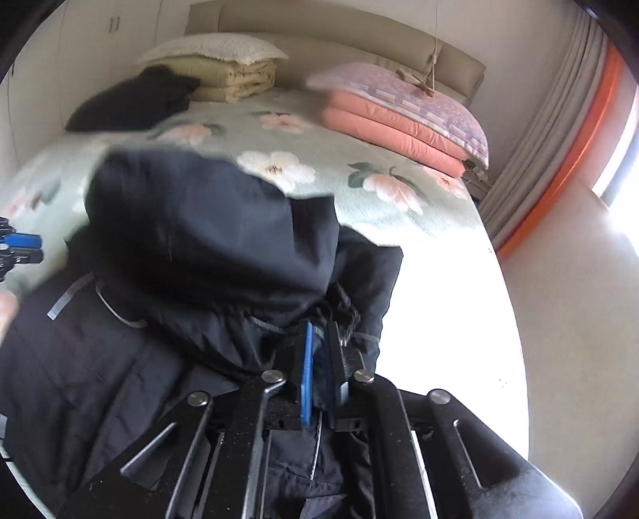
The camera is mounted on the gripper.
The surface at <134, 408> vs the surface at <475, 185>: is the first one farther from the camera? Answer yes or no.

No.

Which is the closer of the two, the surface at <390, 317> or the surface at <318, 67>?

surface at <390, 317>

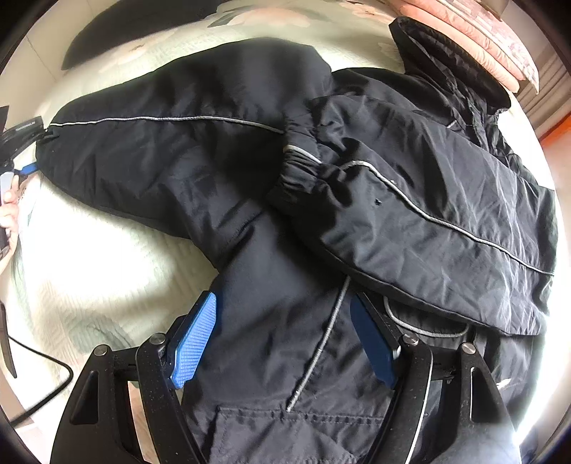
The surface at <433, 111> vs the surface at <252, 141>: is the first one farther from the camera? Answer yes or no.

Yes.

Which is the closer of the two, the surface at <111, 135> or the surface at <243, 226>?

surface at <243, 226>

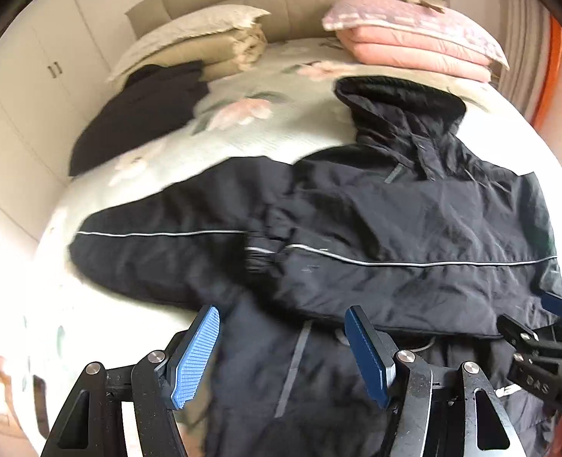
The surface at <437, 105> vs the surface at <359, 188>: is the first one farther from the camera? Answer yes or no.

Yes.

Which is the closer of the two, the surface at <267, 179> or the surface at <116, 126>?

surface at <267, 179>

